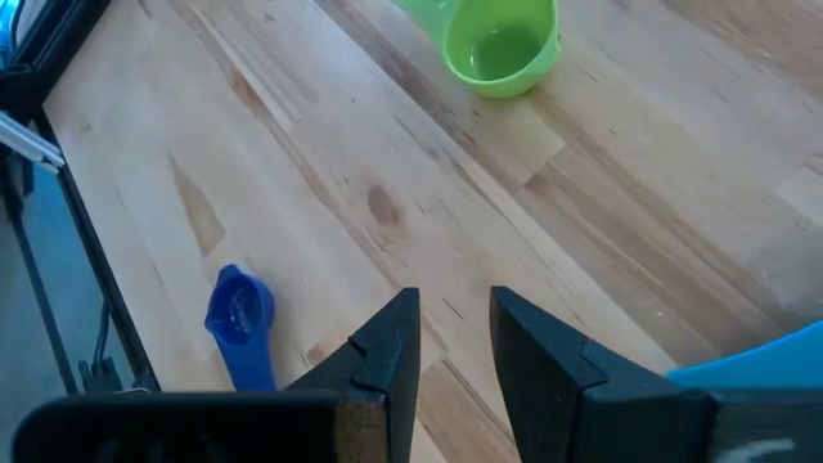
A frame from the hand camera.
Query: How far must I push the gripper forward so the fingertips line up with the green measuring cup at (x=493, y=36)?
Options: 19.5 centimetres | 35.8 centimetres | 10.7 centimetres | 5.8 centimetres
Result: 19.5 centimetres
Query: For alignment with the green measuring cup at (x=493, y=36), would you move the gripper left or right?
Options: left | right
Result: right
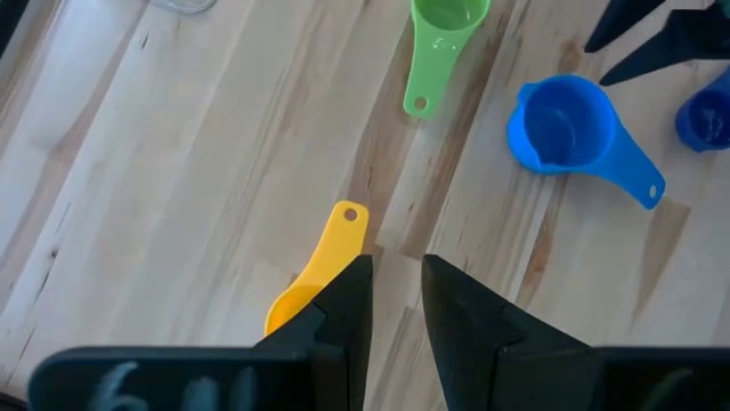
Query: How far must I push the gripper forward so the fingertips line up with the yellow measuring cup at (x=338, y=249)?
Options: 15.9 centimetres | 6.2 centimetres | 25.3 centimetres | 9.9 centimetres
Result: 15.9 centimetres
Query: For alignment with the green measuring cup at (x=447, y=18), would you move the gripper left or right?
Options: right | left
Result: right
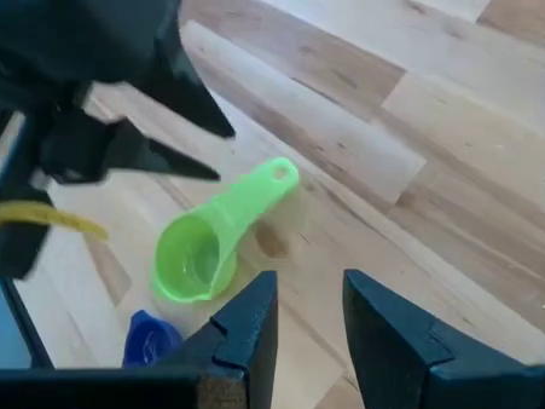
Query: How far must I push the gripper forward so the fingertips line up with the green measuring cup at (x=195, y=254)?
Options: 17.5 centimetres | 10.3 centimetres
Result: 17.5 centimetres
Query: For alignment with the green measuring cup at (x=195, y=254), would you move the gripper left or right?
Options: right | left
Result: left
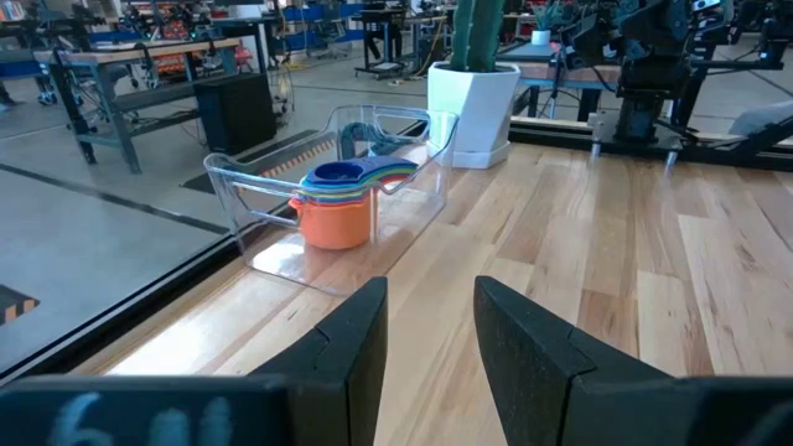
Query: How far must I push the gripper forward so the fingertips line up with the orange cup at (x=335, y=224)?
Options: 13.4 centimetres | 6.7 centimetres | 26.8 centimetres
Result: 26.8 centimetres
Query: For alignment with the orange cup at (x=335, y=224), would you move the gripper left or right?
Options: right | left
Result: left
